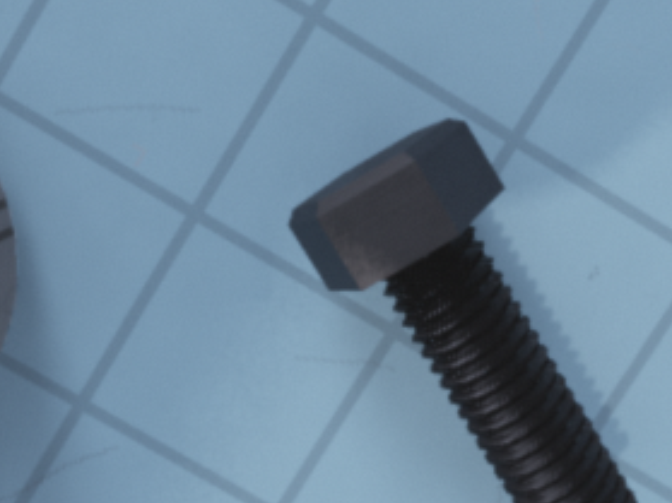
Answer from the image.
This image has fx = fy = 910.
How far away does the bolt at [470, 330] sit from the point where this was shot? Reply in plain English.
Measured from the camera, the bolt at [470, 330] is 6.1 inches away.
How far does point [230, 369] lie from the point of view of this shot? Reply in plain English.
Point [230, 369] lies at roughly 7.4 inches from the camera.
Ranking point [133, 388] and point [576, 109] by distance from the camera, which comes out farther? Reply in plain English.
Of point [133, 388] and point [576, 109], the one sitting further away is point [133, 388].
